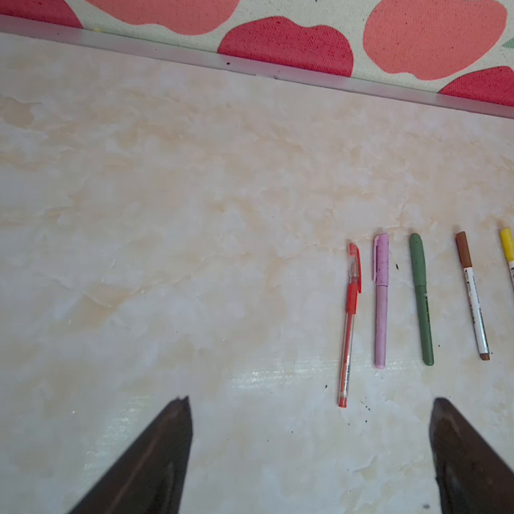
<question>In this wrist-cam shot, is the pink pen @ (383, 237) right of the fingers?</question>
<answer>Yes.</answer>
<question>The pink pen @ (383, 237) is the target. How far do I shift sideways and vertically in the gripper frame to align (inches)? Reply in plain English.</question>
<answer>To center the pink pen @ (383, 237) on the tool axis, the gripper moves 3.5 in to the right and 4.8 in down.</answer>
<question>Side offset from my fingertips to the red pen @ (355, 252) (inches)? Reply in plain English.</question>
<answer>With respect to the gripper tips, the lateral displacement of the red pen @ (355, 252) is 2.2 in to the right.</answer>
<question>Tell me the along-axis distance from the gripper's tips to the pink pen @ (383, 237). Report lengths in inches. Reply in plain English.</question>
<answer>Measured along the approach axis, the fingertips are short of the pink pen @ (383, 237) by 11.6 in.</answer>
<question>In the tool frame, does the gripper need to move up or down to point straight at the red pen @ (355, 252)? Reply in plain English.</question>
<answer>For pointing at the red pen @ (355, 252), the required vertical shift in gripper coordinates is down.</answer>
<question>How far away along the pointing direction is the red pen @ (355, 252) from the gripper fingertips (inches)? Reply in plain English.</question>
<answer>The along-axis distance from the fingertips to the red pen @ (355, 252) works out to 11.0 in.</answer>
